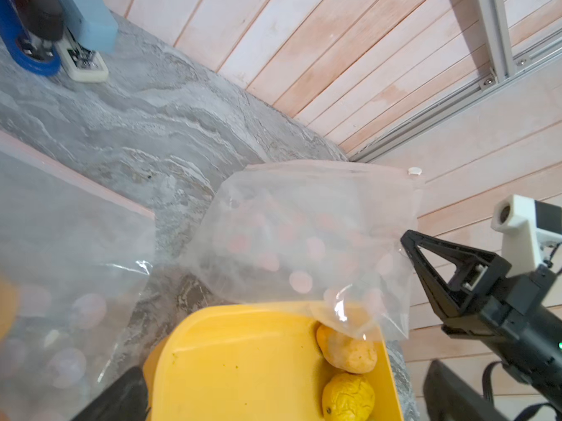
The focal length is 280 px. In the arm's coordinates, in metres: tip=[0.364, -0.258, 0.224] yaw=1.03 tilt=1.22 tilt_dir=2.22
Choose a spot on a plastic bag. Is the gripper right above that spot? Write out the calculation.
Plastic bag: at (23, 250)
Where the gripper would land: (94, 398)
Error right in the image ≈ -0.080 m
Error up in the image ≈ 0.088 m
Image right, in the arm's axes = (cos(yaw), sin(yaw)) = (cos(1.03), sin(1.03)) = (0.515, 0.857)
Image up, in the arm's axes = (-sin(yaw), cos(yaw)) = (-0.857, 0.515)
Move = error right * image right + error up * image up = -0.080 * (0.515, 0.857) + 0.088 * (-0.857, 0.515) = (-0.117, -0.023) m
Goal = tip + move = (0.364, -0.258) + (-0.117, -0.023) = (0.247, -0.281) m
Distance to move = sqrt((-0.117)^2 + (-0.023)^2) = 0.119 m
Lined up (within 0.02 m)? 0.119 >= 0.02, so no
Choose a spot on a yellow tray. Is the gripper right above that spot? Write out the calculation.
Yellow tray: at (238, 373)
Where the gripper would land: (94, 398)
Error right in the image ≈ 0.132 m
Error up in the image ≈ 0.025 m
Image right, in the arm's axes = (cos(yaw), sin(yaw)) = (cos(1.03), sin(1.03)) = (0.515, 0.857)
Image up, in the arm's axes = (-sin(yaw), cos(yaw)) = (-0.857, 0.515)
Move = error right * image right + error up * image up = 0.132 * (0.515, 0.857) + 0.025 * (-0.857, 0.515) = (0.047, 0.126) m
Goal = tip + move = (0.364, -0.258) + (0.047, 0.126) = (0.411, -0.132) m
Distance to move = sqrt(0.047^2 + 0.126^2) = 0.134 m
Lined up (within 0.02 m)? 0.134 >= 0.02, so no
